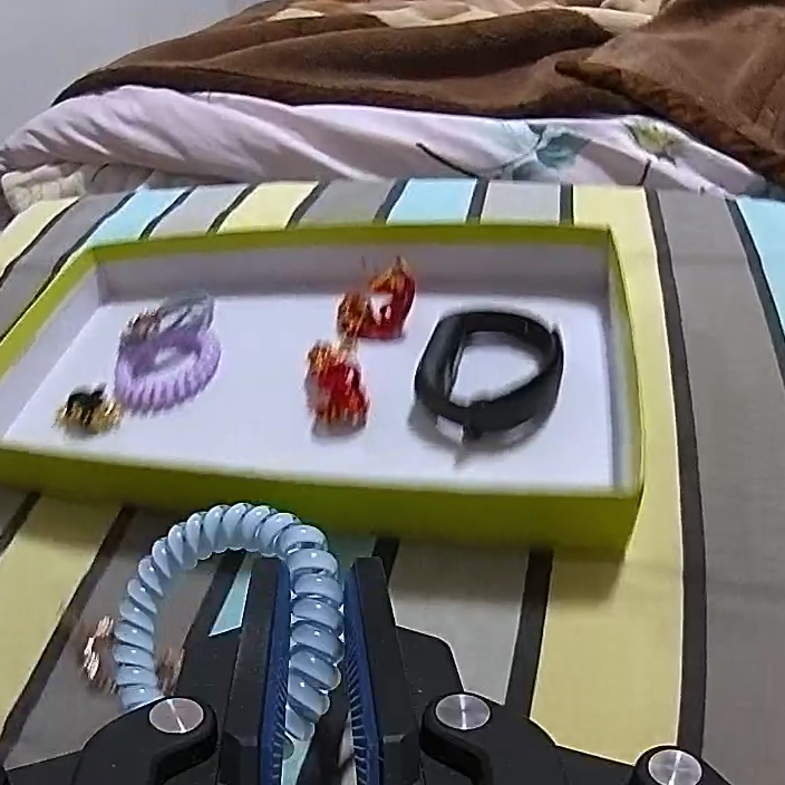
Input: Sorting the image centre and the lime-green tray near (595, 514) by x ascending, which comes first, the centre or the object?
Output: the centre
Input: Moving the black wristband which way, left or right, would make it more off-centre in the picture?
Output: right
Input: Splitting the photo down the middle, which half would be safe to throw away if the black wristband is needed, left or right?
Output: left
